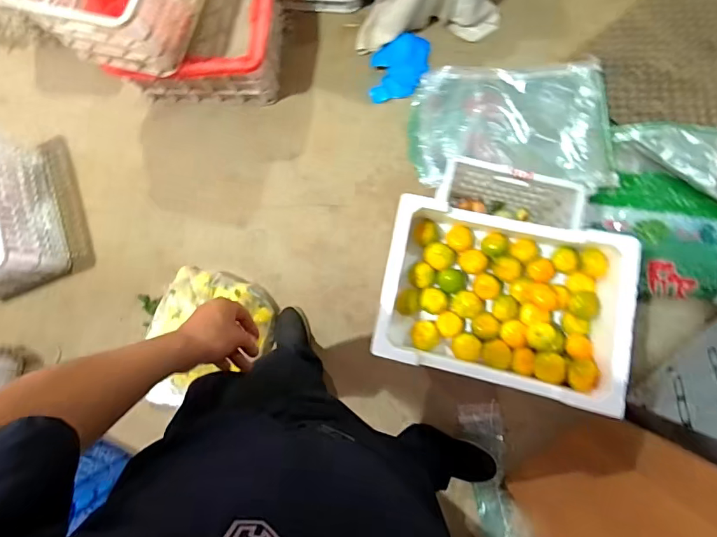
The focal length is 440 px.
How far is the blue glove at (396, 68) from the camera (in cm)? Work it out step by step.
Opposite edges: (402, 33), (402, 99)
True size ≈ 22.1 cm
Size in the image = 99 − 33 = 66 px
Distance from the camera = focal length × true size / size in the image = 440 × 22.1 / 66 = 147.3 cm
